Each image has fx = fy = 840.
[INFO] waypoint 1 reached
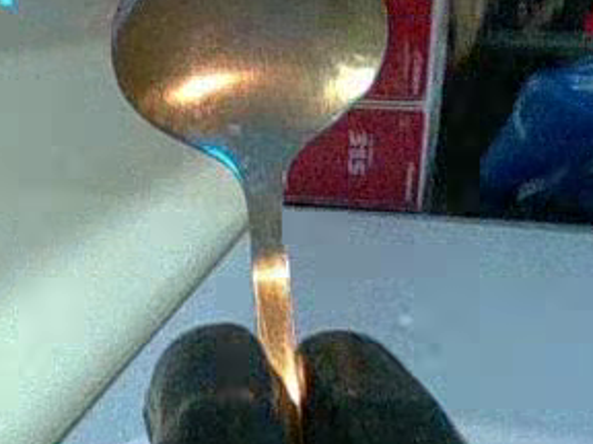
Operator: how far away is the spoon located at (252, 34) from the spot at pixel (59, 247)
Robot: 291 millimetres
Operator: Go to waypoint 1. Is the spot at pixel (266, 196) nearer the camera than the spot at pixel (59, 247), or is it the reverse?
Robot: the spot at pixel (266, 196)
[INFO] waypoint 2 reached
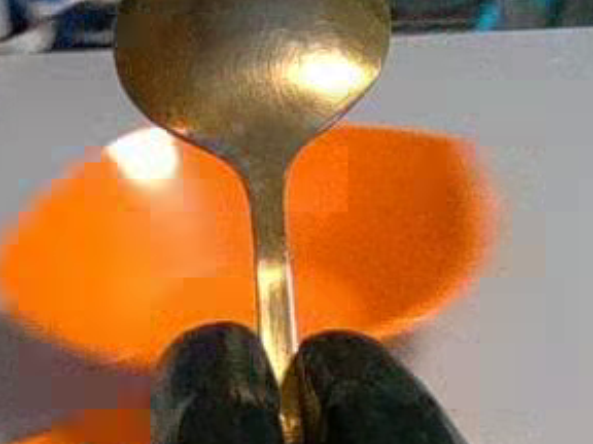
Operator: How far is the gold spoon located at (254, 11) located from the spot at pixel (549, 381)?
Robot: 207 millimetres
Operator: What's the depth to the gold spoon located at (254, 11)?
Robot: 125 millimetres
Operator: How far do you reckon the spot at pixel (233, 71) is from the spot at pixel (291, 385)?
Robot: 50 millimetres
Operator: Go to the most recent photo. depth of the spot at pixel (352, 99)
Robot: 127 millimetres
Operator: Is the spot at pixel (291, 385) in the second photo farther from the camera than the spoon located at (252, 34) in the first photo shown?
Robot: no
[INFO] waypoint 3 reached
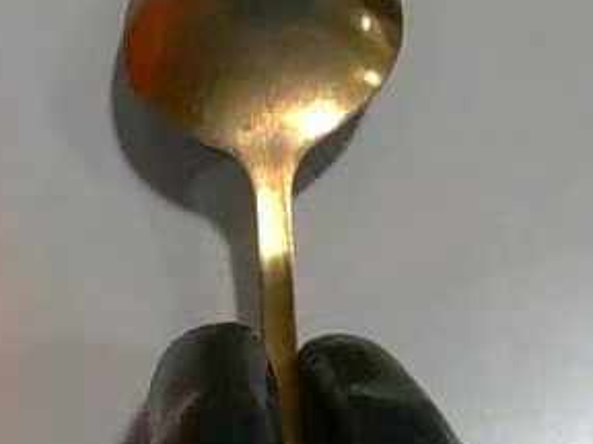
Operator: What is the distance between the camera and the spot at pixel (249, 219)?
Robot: 119 millimetres
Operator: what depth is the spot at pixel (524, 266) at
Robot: 117 millimetres
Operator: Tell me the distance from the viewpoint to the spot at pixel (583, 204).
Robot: 121 millimetres
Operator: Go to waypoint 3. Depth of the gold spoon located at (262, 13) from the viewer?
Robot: 117 millimetres
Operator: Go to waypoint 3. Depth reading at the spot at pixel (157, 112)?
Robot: 118 millimetres
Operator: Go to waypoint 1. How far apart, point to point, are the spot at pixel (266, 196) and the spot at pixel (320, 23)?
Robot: 26 millimetres
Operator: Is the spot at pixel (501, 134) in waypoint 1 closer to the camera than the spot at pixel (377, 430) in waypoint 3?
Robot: no
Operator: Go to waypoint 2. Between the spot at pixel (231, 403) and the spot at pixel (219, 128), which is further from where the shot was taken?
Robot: the spot at pixel (219, 128)
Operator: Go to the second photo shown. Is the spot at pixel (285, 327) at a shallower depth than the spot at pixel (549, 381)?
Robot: yes
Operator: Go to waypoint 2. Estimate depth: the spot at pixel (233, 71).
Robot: 124 millimetres
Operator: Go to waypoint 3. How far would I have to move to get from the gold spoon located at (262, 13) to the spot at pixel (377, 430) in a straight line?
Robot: 66 millimetres
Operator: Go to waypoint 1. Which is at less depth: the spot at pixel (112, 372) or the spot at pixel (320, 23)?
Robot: the spot at pixel (320, 23)
